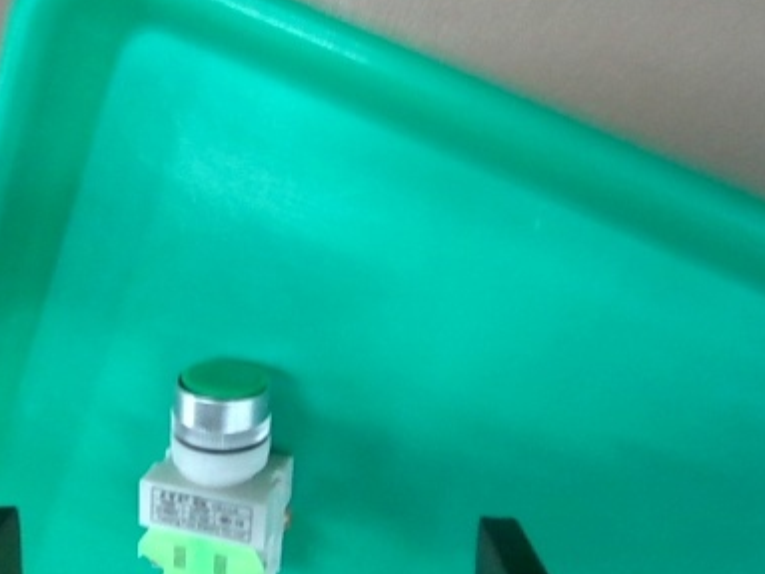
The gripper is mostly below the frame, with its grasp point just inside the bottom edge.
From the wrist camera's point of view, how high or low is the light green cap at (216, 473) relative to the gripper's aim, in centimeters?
up by 0.3
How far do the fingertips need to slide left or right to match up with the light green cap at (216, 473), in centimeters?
left by 1.1
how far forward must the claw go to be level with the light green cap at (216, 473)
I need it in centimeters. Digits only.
4.3
